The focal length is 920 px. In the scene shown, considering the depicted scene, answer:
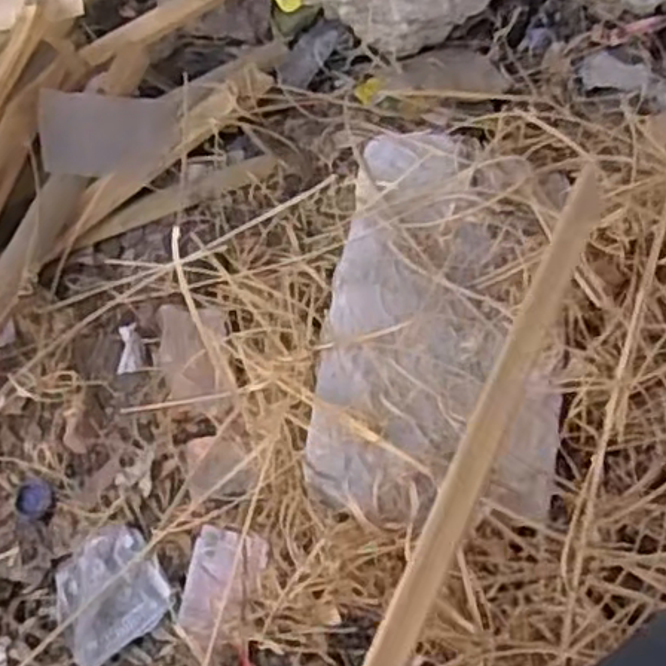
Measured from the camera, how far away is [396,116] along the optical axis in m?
1.011

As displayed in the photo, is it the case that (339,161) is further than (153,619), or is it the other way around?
(339,161)

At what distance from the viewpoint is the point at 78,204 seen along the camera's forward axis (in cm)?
88.3

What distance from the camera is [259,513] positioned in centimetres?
74.8

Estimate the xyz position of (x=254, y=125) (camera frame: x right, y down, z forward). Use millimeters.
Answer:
(-82, -219, 962)

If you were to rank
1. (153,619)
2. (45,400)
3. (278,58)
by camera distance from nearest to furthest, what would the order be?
(153,619) → (45,400) → (278,58)

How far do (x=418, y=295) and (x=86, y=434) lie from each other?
12.31 inches

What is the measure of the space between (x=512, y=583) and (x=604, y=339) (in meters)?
0.203

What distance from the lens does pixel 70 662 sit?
28.64 inches

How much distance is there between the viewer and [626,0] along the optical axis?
41.45 inches

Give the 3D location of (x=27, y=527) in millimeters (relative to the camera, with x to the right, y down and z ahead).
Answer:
(-255, 162, 771)

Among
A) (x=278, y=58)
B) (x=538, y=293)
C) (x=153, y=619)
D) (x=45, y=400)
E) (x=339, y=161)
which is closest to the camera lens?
(x=538, y=293)

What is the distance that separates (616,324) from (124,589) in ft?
1.450

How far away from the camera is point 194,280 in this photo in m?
0.897

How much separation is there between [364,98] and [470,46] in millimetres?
147

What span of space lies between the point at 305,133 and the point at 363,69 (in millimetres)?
119

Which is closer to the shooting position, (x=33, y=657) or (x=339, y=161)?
(x=33, y=657)

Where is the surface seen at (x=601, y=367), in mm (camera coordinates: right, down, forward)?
(208, 27, 726)

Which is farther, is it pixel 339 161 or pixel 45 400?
pixel 339 161

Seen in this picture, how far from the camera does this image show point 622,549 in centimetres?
71.4

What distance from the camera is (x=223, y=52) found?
1.068 m

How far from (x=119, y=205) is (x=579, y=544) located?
1.737 feet

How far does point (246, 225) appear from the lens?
0.907 meters
